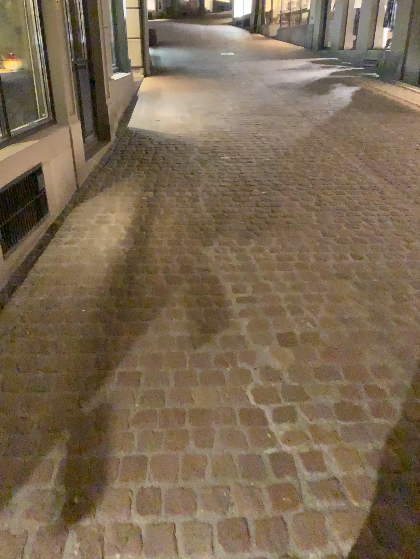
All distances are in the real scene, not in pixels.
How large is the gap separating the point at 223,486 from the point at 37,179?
2083 millimetres

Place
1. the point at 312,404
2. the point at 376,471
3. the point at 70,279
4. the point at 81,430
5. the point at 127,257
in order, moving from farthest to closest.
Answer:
1. the point at 127,257
2. the point at 70,279
3. the point at 312,404
4. the point at 81,430
5. the point at 376,471

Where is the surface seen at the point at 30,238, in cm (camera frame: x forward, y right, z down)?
(267, -102, -20)

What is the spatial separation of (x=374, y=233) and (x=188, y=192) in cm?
141

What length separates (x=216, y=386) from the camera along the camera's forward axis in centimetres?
177

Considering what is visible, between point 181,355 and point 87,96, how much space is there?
3198mm

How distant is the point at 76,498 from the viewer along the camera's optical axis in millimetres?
1350

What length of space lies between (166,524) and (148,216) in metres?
2.19

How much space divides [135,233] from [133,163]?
148cm

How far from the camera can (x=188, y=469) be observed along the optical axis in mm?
1445

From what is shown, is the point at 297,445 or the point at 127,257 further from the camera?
the point at 127,257

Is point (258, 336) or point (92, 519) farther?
point (258, 336)

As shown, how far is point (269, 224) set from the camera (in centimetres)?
309

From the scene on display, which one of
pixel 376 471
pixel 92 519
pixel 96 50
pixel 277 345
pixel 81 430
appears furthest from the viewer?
pixel 96 50

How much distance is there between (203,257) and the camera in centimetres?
268

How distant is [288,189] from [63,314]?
218 cm

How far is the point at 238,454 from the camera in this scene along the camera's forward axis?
1.50 metres

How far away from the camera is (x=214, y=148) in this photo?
4660 millimetres

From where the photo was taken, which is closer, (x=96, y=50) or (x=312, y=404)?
(x=312, y=404)

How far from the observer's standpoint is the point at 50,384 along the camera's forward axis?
1.75 metres

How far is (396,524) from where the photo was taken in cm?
131

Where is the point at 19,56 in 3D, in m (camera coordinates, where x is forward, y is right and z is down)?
(2.66, -1.08, -1.24)

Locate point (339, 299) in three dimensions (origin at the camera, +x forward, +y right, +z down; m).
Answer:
(2.32, 0.65, 0.13)
